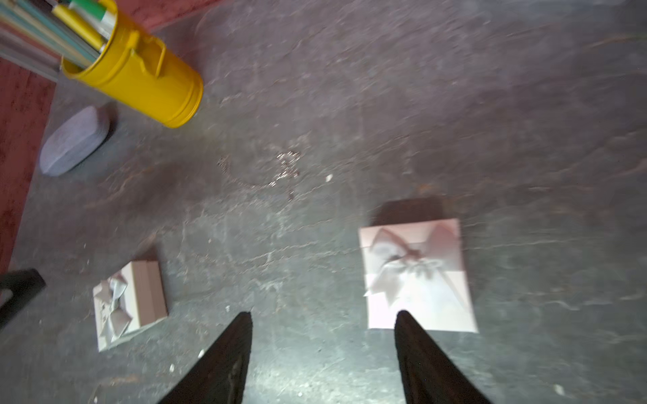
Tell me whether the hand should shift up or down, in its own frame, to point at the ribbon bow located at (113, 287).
down
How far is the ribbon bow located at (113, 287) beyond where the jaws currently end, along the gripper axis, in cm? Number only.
13.4
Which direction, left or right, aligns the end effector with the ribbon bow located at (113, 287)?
left
